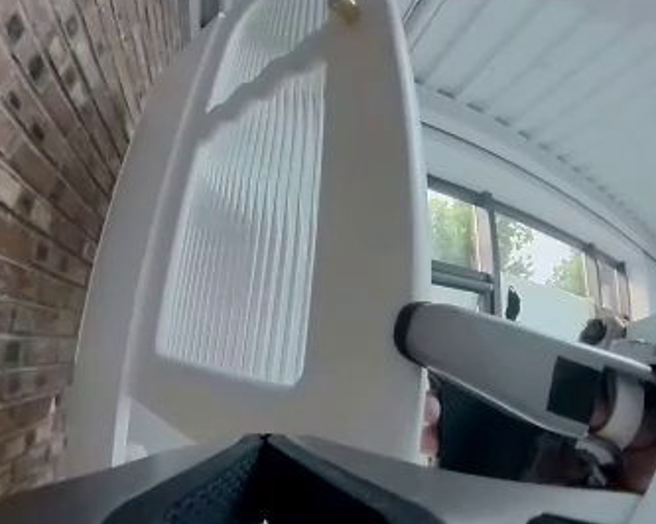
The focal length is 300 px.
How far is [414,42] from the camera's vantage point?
1.455m

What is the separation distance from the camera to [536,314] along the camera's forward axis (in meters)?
2.287

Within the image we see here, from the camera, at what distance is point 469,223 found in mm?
2268

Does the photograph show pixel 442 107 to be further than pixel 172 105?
Yes

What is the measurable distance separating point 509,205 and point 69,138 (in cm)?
288.3

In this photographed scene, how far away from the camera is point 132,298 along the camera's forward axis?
294 mm

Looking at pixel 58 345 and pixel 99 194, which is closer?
pixel 58 345

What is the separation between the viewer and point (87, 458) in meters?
0.272

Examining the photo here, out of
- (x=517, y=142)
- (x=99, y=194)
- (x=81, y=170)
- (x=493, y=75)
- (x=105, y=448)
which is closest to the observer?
(x=105, y=448)

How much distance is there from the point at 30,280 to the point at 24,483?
0.394m

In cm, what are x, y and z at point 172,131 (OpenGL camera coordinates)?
(-21.6, 19.4, -37.2)

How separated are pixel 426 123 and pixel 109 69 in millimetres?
1761

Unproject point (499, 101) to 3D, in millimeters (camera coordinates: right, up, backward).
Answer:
(1158, 1060, -1784)

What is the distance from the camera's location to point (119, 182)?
0.479 meters

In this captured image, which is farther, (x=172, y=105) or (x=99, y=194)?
(x=99, y=194)

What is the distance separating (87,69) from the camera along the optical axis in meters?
0.403

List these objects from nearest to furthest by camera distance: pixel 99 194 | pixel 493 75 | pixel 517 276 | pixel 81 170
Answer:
1. pixel 81 170
2. pixel 99 194
3. pixel 493 75
4. pixel 517 276

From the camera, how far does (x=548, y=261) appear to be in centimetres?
252.9

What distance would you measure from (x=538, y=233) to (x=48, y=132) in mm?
3274

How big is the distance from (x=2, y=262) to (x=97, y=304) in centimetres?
16.1

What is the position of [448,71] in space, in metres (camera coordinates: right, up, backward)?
(0.748, 1.133, -1.623)

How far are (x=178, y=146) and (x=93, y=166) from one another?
1.211 feet

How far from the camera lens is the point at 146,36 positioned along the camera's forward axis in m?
0.624
